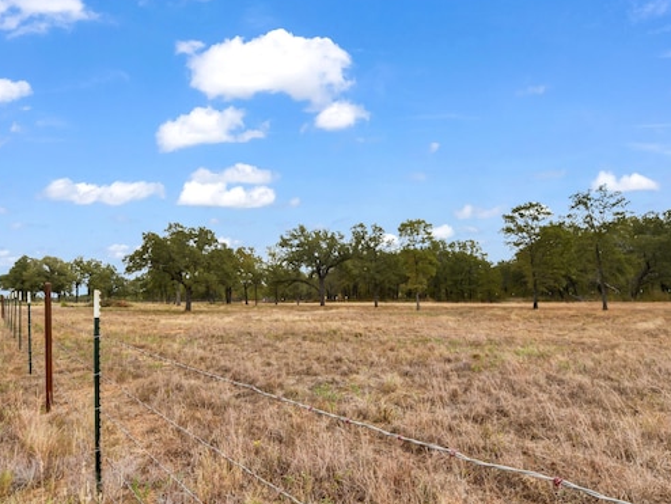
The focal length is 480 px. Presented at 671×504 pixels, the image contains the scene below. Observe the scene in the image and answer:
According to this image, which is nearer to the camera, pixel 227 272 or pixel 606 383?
pixel 606 383

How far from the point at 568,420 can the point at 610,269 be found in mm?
56264

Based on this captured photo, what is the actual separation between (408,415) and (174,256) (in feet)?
176

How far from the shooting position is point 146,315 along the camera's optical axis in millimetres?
47466

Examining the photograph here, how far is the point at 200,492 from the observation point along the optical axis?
499 centimetres

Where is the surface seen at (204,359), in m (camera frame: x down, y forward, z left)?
(3.42, 14.91, 4.16)

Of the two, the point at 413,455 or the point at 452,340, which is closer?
the point at 413,455

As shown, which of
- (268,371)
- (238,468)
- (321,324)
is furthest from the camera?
(321,324)

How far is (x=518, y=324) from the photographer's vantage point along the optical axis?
106 feet

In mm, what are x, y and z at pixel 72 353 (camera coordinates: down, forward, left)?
(3576, 16266, 9195)

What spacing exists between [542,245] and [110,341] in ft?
149

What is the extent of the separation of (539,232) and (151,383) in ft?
163

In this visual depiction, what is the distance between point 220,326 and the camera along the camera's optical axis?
29462 millimetres

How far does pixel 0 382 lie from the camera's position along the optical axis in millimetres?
10962

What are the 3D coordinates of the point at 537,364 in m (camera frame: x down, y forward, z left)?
(3.09, 13.19, -5.48)

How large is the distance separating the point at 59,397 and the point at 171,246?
50.3 metres

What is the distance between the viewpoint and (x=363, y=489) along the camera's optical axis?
5.14 m

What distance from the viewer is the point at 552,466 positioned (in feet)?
19.3

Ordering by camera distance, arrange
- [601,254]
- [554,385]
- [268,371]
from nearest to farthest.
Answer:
[554,385]
[268,371]
[601,254]

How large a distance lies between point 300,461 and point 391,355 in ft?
33.2

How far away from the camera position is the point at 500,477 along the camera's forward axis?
5.66 m

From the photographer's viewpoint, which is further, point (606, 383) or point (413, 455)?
point (606, 383)

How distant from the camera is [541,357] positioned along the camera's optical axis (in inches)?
579
